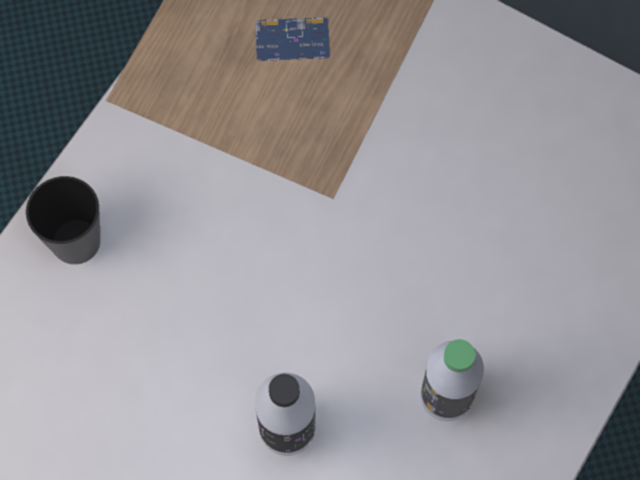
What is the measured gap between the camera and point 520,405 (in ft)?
5.11

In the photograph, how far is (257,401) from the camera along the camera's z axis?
144.2 centimetres

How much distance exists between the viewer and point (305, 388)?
4.716ft

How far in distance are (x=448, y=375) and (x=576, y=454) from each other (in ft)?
0.65

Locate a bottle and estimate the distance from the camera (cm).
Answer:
(451, 380), 143.8 cm

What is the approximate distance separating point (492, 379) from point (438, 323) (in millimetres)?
84

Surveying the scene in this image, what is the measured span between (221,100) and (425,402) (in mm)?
428

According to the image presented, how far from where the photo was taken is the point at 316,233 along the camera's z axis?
1.63 metres

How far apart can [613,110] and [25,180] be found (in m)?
1.13

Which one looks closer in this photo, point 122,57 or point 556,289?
point 556,289

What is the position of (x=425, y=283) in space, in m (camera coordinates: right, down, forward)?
(0.116, 0.048, 1.607)

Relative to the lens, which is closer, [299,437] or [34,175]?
[299,437]

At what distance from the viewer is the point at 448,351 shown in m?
1.42

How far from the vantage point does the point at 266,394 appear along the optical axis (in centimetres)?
142.6

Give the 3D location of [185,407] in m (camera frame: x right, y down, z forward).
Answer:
(-0.143, 0.178, 1.556)

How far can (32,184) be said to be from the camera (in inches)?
96.18

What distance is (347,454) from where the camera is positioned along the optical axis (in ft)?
5.04
